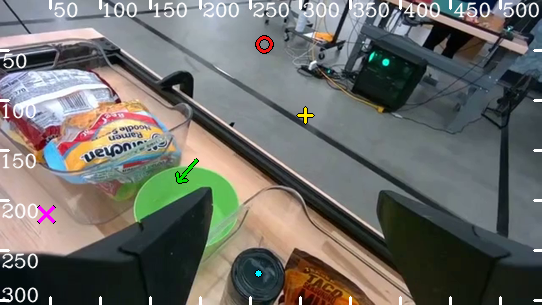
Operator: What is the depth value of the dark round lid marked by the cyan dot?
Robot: Approx. 0.22 metres
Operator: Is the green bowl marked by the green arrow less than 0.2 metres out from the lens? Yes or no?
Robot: No
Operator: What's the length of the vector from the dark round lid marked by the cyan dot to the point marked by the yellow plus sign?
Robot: Approx. 2.15 metres
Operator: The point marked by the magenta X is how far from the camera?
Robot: Approx. 0.32 metres
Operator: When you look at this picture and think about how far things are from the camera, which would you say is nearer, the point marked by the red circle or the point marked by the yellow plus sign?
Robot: The point marked by the yellow plus sign
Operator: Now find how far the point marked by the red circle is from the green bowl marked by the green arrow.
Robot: Approx. 3.18 metres
